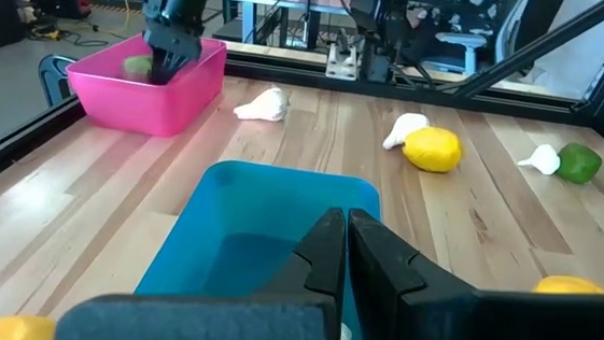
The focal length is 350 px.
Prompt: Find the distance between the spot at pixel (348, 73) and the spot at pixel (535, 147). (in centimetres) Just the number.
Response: 30.2

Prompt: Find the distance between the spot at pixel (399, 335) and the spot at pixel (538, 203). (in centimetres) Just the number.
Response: 38.7

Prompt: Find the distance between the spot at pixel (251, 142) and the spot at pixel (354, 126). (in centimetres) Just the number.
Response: 14.7

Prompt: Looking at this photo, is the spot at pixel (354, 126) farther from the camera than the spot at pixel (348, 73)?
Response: no

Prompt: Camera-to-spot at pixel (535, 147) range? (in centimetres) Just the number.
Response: 47.0

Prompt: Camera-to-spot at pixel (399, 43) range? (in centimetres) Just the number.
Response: 50.2

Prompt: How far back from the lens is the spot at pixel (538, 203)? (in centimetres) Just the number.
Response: 36.4

